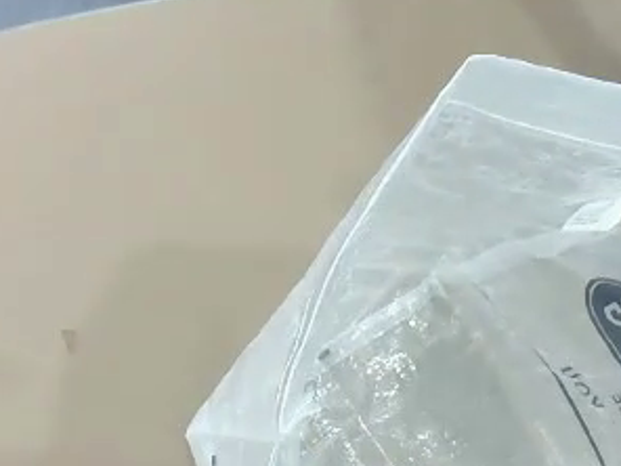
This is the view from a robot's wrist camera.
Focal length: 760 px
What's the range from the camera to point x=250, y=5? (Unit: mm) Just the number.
479
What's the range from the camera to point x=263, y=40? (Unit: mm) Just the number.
474
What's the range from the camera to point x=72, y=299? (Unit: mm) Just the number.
403
